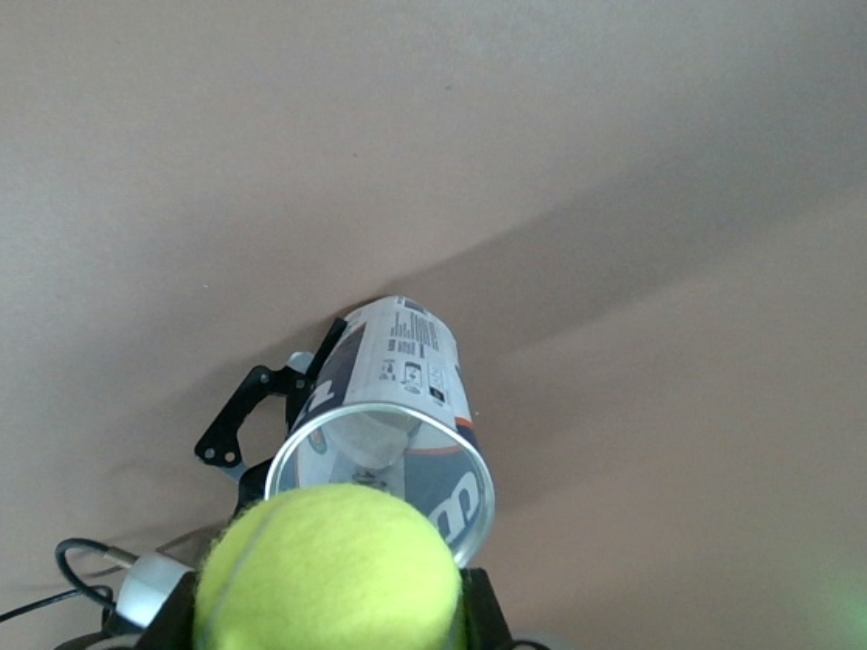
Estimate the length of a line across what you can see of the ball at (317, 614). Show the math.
Real size ≈ 6.1 cm
Edge pixels: (194, 614), (464, 614)
Size in the image = 464 − 194 = 270 px
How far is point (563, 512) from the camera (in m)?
0.46
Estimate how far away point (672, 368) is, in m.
0.41
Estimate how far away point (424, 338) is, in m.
0.32
